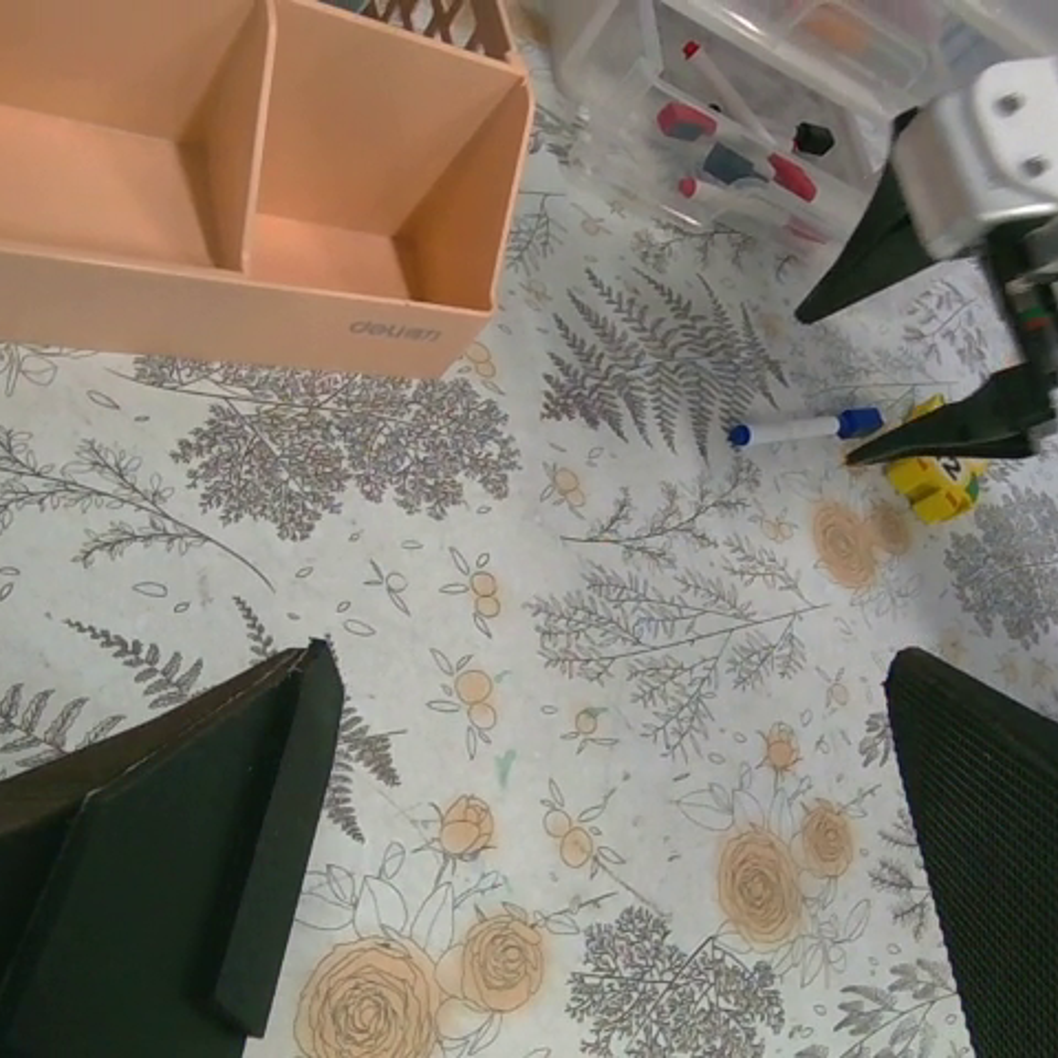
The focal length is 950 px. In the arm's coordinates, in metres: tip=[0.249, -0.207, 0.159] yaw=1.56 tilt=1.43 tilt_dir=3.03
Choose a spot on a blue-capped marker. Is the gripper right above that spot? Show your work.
Blue-capped marker: pixel (840, 424)
Going straight down, the gripper lands at: (298, 835)
Error right in the image ≈ 0.233 m
Error up in the image ≈ 0.229 m
Image right, in the arm's axes = (cos(yaw), sin(yaw)) = (cos(1.56), sin(1.56)) = (0.011, 1.000)
Image up, in the arm's axes = (-sin(yaw), cos(yaw)) = (-1.000, 0.011)
Move = error right × image right + error up × image up = 0.233 × (0.011, 1.000) + 0.229 × (-1.000, 0.011) = (-0.226, 0.236) m
Target = tip + move = (0.249, -0.207) + (-0.226, 0.236) = (0.023, 0.029) m
Length of the move = √((-0.226)² + 0.236²) = 0.327 m
Lined up (within 0.02 m)? 0.327 ≥ 0.02, so no
